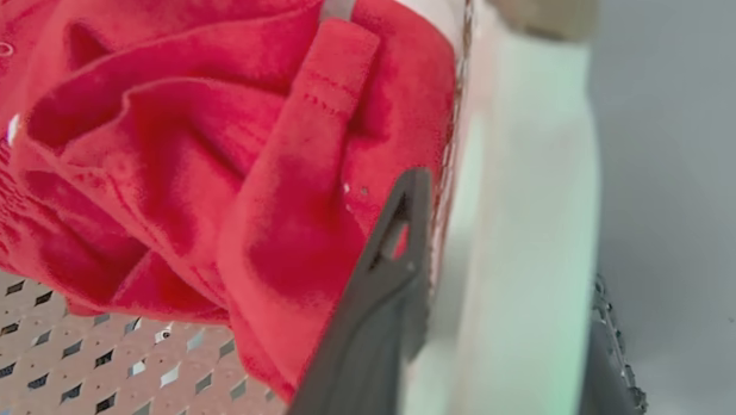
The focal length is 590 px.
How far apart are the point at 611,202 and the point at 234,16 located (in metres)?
0.336

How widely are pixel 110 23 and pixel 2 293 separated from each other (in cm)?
12.9

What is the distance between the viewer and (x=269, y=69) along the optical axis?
182 millimetres

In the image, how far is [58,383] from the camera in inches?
9.39

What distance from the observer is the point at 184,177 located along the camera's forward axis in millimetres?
183

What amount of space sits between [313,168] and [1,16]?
0.443 feet

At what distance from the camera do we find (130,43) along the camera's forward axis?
0.185m

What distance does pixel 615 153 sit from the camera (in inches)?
16.33

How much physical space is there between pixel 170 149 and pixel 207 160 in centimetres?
1.1

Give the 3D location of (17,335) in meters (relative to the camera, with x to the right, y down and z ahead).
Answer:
(-0.132, 0.048, 0.246)

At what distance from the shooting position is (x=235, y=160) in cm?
18.2

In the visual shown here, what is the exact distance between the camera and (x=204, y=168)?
18.1cm

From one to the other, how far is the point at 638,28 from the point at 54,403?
1.280 ft

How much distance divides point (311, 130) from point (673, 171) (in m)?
0.344

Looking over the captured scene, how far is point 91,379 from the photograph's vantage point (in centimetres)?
23.9

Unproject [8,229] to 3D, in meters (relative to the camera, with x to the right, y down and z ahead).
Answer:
(-0.122, 0.007, 0.219)

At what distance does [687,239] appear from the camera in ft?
1.400

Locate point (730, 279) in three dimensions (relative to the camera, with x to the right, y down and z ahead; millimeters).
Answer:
(281, 58, 430)
